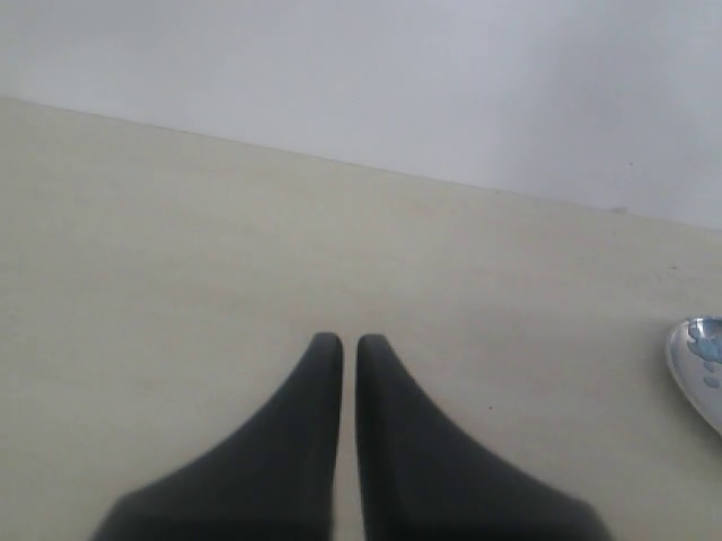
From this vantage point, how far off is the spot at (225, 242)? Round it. The camera depth at the spot at (225, 242) is 20 inches.
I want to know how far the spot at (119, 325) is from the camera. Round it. The spot at (119, 325) is at a depth of 15 inches.
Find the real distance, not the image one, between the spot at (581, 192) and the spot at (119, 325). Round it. As the crow flies, the spot at (581, 192) to the spot at (119, 325) is 22 inches.
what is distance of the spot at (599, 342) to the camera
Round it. Relative to the camera, the spot at (599, 342) sits at a depth of 18 inches.
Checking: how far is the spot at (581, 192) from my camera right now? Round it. The image puts the spot at (581, 192) at a depth of 27 inches.
